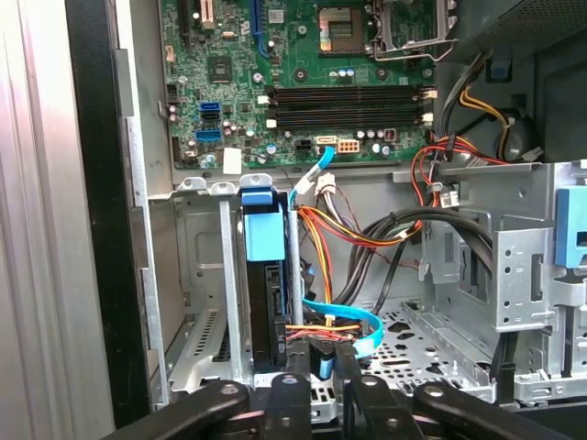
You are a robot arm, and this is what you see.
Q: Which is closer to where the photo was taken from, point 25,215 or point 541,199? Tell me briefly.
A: Point 541,199.
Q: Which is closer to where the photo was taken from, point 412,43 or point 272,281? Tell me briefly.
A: Point 272,281.
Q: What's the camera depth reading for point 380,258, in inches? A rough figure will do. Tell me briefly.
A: Depth: 15 in.
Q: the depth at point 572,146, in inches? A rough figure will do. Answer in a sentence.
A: It's about 13 in away.
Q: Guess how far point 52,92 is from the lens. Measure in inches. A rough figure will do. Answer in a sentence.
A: I'd estimate 13 in.
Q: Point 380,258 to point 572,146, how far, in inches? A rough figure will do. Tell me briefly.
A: roughly 8 in
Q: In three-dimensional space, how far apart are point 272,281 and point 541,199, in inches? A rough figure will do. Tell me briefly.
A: Roughly 7 in in a straight line.
